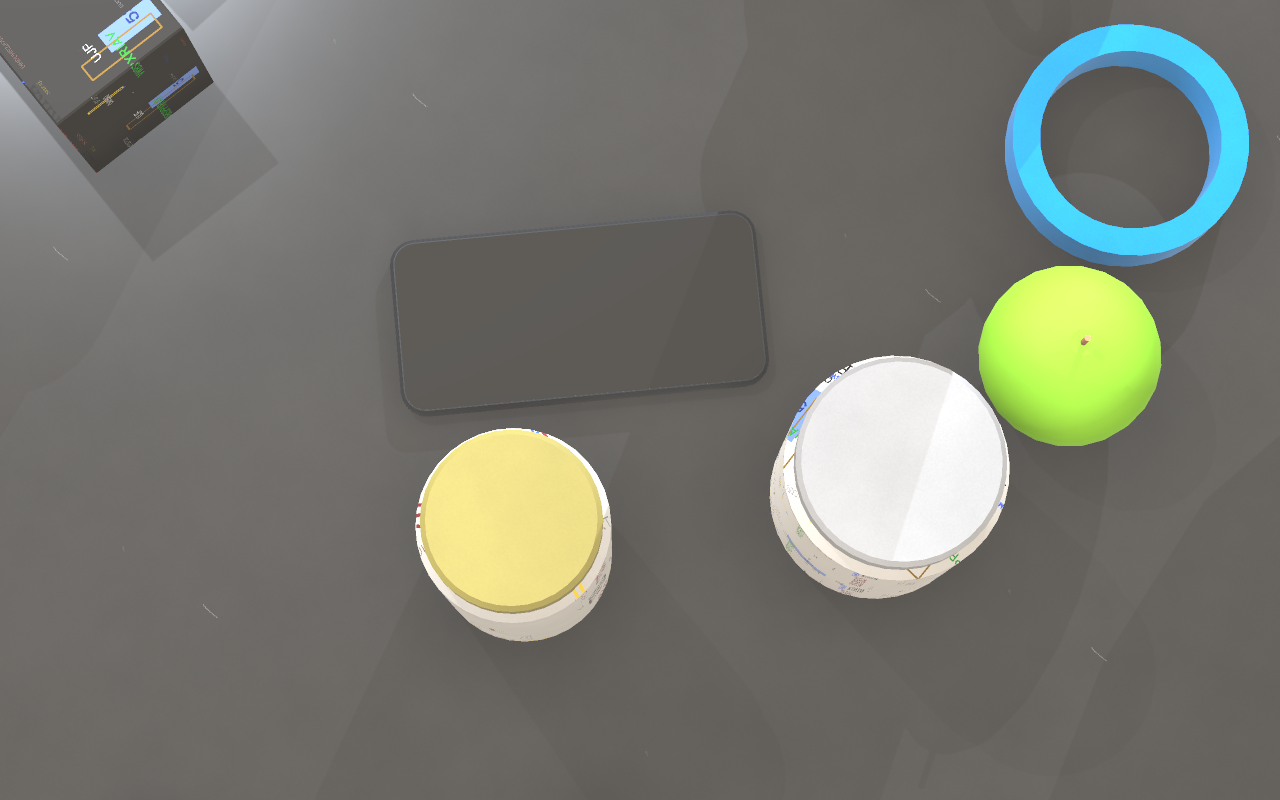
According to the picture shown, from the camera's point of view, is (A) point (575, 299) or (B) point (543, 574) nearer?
(B) point (543, 574)

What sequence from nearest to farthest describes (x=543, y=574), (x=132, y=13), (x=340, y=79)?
(x=543, y=574) < (x=132, y=13) < (x=340, y=79)

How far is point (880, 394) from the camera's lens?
102.8cm

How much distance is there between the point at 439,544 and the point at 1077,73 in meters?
0.365

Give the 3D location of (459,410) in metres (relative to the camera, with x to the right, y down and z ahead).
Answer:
(-0.075, 0.004, 1.143)

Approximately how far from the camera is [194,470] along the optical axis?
1146 mm

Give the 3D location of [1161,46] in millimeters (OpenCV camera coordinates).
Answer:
(219, -148, 1150)

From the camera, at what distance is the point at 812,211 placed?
116.3cm

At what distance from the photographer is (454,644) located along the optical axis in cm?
113.6

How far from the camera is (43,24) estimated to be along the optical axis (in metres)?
1.086

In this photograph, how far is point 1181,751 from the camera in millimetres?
1132

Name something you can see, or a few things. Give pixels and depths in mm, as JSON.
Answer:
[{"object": "phone", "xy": [578, 313], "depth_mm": 1148}, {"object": "jar", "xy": [888, 477], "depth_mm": 1024}]

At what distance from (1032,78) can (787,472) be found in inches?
8.72

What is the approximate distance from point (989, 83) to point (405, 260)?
0.854ft

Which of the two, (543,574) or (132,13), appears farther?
(132,13)

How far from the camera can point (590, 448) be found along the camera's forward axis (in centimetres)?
114.8

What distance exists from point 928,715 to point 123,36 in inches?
16.82

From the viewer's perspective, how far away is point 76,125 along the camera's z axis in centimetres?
109.6
